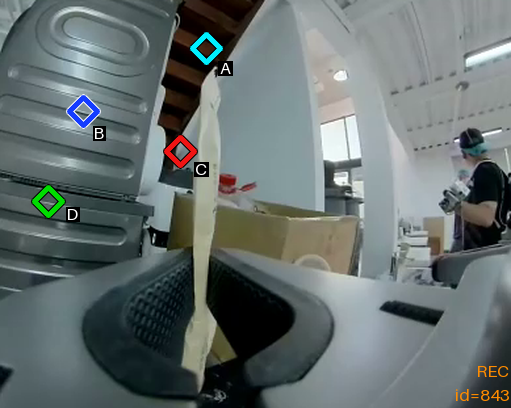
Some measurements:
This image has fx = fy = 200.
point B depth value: 0.331 m
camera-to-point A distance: 1.317 m
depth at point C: 2.271 m
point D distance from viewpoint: 0.303 m
